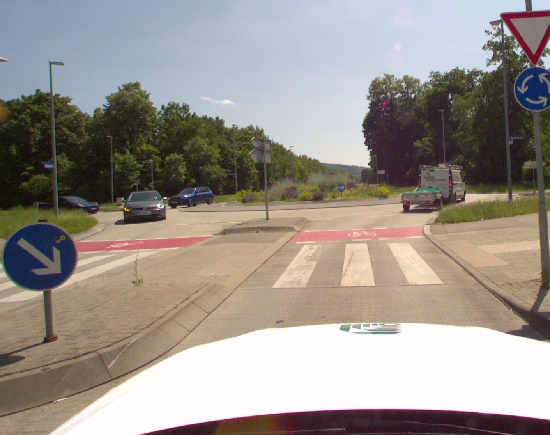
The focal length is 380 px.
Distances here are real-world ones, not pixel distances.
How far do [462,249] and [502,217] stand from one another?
20.7 feet

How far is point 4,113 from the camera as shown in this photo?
204 ft

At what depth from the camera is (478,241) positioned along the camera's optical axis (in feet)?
25.4

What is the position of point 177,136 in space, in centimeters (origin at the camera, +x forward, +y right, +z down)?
(6678, -1508, -1326)

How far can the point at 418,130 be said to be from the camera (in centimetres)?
6354

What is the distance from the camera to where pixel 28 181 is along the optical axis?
58.5 metres

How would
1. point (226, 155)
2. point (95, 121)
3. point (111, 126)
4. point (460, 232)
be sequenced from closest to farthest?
point (460, 232), point (111, 126), point (95, 121), point (226, 155)

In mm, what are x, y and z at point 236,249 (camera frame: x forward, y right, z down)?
(9031, -761, 695)

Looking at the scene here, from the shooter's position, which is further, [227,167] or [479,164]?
[227,167]

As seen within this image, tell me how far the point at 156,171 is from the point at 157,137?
16.0 meters

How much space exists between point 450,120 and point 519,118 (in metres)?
26.1

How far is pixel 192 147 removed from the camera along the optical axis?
62382mm

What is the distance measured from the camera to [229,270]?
699cm

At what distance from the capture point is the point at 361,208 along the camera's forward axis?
61.2 feet

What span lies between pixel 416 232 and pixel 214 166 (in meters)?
58.0

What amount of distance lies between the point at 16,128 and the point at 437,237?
6748cm

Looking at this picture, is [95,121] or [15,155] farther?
[95,121]

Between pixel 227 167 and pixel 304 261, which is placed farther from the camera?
pixel 227 167

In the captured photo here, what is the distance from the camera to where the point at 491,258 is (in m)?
6.08

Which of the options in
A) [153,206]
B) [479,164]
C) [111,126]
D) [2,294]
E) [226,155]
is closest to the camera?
[2,294]

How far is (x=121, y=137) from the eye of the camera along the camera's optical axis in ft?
203

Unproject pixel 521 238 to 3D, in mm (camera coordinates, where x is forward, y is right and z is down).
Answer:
(7370, 5364, 519)

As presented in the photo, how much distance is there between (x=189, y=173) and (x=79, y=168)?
1555 cm
